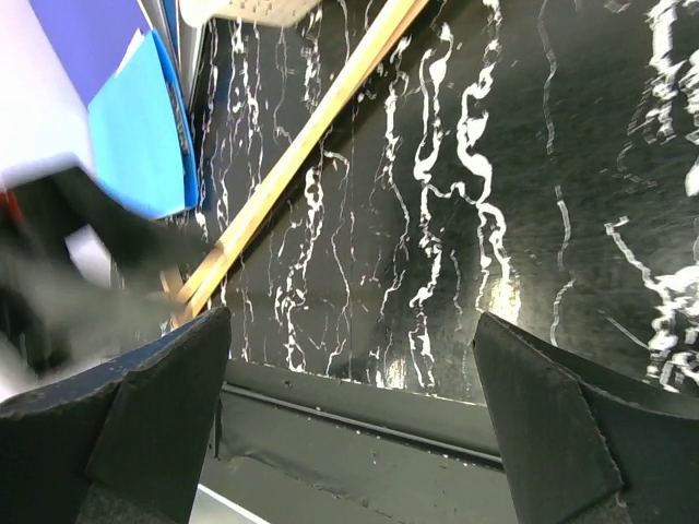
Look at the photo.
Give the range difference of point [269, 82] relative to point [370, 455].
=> 11.9cm farther.
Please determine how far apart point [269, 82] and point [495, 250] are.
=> My estimate is 33.2cm.
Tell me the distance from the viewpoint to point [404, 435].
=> Its depth is about 34.6cm.
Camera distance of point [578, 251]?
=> I'd say 26.5cm.
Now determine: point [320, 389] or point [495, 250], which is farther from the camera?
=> Point [320, 389] is further.
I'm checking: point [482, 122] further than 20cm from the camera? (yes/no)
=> Yes
